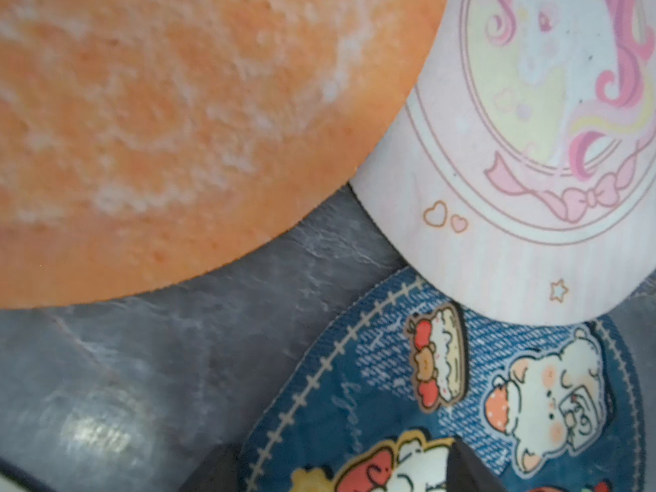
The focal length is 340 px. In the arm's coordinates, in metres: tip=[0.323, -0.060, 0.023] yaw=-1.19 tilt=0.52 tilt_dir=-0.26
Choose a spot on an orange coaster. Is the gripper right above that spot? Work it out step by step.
Orange coaster: at (96, 133)
Where the gripper would land: (328, 456)
Error right in the picture ≈ -0.057 m
Error up in the picture ≈ 0.082 m
Picture right, in the arm's axes = (cos(yaw), sin(yaw)) = (cos(-1.19), sin(-1.19)) = (0.372, -0.928)
Picture up, in the arm's axes = (-sin(yaw), cos(yaw)) = (0.928, 0.372)
Move = error right · picture right + error up · picture up = -0.057 · (0.372, -0.928) + 0.082 · (0.928, 0.372) = (0.055, 0.083) m
Goal = tip + move = (0.323, -0.060) + (0.055, 0.083) = (0.378, 0.023) m
Distance to move = √(0.055² + 0.083²) = 0.100 m
Lined up (within 0.02 m)? 0.100 ≥ 0.02, so no
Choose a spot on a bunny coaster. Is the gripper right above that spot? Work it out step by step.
Bunny coaster: at (414, 374)
Where the gripper would land: (328, 456)
Error right in the picture ≈ 0.028 m
Error up in the picture ≈ 0.020 m
Picture right, in the arm's axes = (cos(yaw), sin(yaw)) = (cos(-1.19), sin(-1.19)) = (0.372, -0.928)
Picture up, in the arm's axes = (-sin(yaw), cos(yaw)) = (0.928, 0.372)
Move = error right · picture right + error up · picture up = 0.028 · (0.372, -0.928) + 0.020 · (0.928, 0.372) = (0.029, -0.019) m
Goal = tip + move = (0.323, -0.060) + (0.029, -0.019) = (0.352, -0.079) m
Distance to move = √(0.029² + (-0.019)²) = 0.035 m
Lined up (within 0.02 m)? 0.035 ≥ 0.02, so no
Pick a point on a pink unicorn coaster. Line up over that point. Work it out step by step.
Pink unicorn coaster: at (531, 181)
Where the gripper would land: (328, 456)
Error right in the picture ≈ 0.074 m
Error up in the picture ≈ 0.078 m
Picture right, in the arm's axes = (cos(yaw), sin(yaw)) = (cos(-1.19), sin(-1.19)) = (0.372, -0.928)
Picture up, in the arm's axes = (-sin(yaw), cos(yaw)) = (0.928, 0.372)
Move = error right · picture right + error up · picture up = 0.074 · (0.372, -0.928) + 0.078 · (0.928, 0.372) = (0.100, -0.040) m
Goal = tip + move = (0.323, -0.060) + (0.100, -0.040) = (0.423, -0.100) m
Distance to move = √(0.100² + (-0.040)²) = 0.108 m
Lined up before moving (within 0.02 m)? 0.108 ≥ 0.02, so no
